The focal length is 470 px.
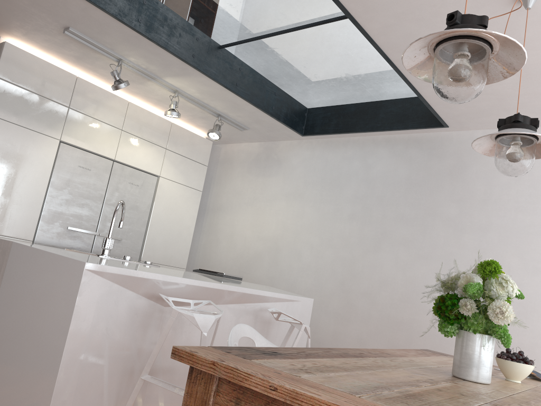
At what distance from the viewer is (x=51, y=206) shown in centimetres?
414

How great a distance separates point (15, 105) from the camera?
12.7 ft

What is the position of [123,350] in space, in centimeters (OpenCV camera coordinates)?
(-82, 82, 261)

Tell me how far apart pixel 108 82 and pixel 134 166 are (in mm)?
850

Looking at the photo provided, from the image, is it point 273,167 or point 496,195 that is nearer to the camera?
point 496,195

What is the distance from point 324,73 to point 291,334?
7.33 feet

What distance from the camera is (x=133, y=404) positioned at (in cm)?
272

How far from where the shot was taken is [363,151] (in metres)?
4.59

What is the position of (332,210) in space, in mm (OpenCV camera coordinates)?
(611, 71, 4648)

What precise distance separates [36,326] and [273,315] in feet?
4.86

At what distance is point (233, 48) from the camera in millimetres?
3982

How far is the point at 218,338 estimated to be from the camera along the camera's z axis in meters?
3.19

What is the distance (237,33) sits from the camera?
372cm

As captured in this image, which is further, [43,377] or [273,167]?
[273,167]

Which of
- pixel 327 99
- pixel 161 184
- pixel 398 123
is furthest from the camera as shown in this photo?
pixel 161 184

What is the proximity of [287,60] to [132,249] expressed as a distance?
244cm

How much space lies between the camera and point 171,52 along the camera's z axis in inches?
140

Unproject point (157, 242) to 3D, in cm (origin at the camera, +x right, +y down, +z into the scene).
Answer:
(-122, 42, 503)

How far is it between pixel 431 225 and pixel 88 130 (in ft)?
10.6

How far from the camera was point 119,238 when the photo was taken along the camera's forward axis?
465 centimetres

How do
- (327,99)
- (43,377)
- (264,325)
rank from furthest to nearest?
(327,99) > (264,325) > (43,377)

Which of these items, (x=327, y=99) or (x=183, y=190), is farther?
(x=183, y=190)

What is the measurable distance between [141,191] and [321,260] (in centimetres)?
198
